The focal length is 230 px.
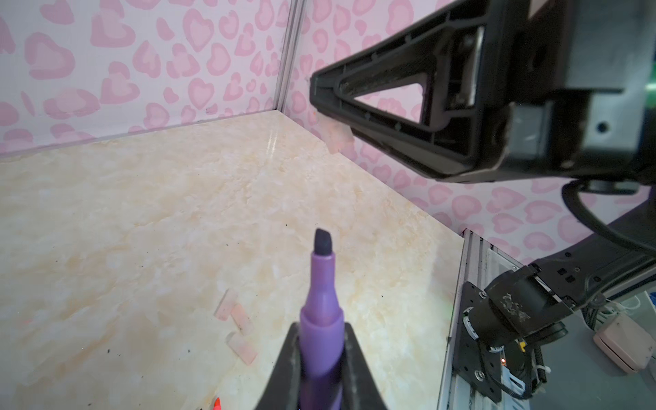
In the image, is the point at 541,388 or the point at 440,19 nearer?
the point at 440,19

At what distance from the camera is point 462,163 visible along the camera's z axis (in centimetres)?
9.1

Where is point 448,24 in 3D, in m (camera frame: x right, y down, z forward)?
(0.052, -0.067, 0.092)

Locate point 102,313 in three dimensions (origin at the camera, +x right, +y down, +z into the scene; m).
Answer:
(-0.250, 0.118, 0.265)

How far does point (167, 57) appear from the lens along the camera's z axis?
50.0 centimetres

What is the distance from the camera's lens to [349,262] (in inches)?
17.18

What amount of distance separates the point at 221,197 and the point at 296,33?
561 millimetres

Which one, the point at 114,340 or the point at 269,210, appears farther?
the point at 269,210

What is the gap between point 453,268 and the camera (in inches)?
20.51

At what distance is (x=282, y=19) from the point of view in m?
0.68

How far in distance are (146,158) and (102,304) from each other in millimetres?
283

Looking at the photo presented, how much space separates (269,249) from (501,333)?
388mm

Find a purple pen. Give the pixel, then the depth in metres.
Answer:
(321, 295), 0.068 metres

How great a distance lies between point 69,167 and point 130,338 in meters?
0.31

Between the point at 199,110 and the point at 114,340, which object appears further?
the point at 199,110

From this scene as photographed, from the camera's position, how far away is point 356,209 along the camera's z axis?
55.6 cm

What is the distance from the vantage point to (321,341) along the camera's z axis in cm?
6.7

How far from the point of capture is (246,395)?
25.6cm
